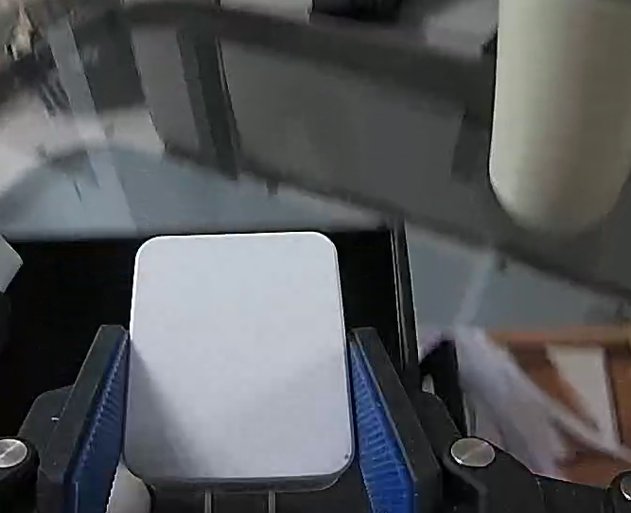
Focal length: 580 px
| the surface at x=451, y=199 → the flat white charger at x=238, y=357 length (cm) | 20.7 |
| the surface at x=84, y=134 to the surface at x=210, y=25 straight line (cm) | 16.5 |
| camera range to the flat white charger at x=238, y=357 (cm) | 11.7 |
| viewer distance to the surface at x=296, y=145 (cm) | 34.2 |
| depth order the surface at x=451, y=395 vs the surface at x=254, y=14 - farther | surface at x=254, y=14 |
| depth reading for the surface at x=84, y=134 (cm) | 36.6 |
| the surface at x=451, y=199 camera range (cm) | 29.8 |
